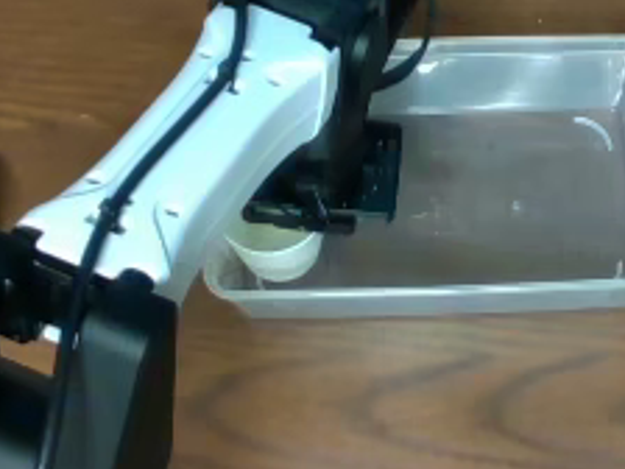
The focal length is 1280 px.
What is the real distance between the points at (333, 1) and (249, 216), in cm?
21.1
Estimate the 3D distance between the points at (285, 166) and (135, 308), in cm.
28.0
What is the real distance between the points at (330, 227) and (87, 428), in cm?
33.4
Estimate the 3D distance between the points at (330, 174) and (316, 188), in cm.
1.8
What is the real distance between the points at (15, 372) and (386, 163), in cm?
32.0
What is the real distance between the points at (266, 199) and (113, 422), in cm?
32.0
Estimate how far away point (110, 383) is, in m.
0.457
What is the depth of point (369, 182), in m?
0.776
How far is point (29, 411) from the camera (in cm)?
49.2
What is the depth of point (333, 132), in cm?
69.3
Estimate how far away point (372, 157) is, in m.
0.783
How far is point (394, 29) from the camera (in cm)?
71.9
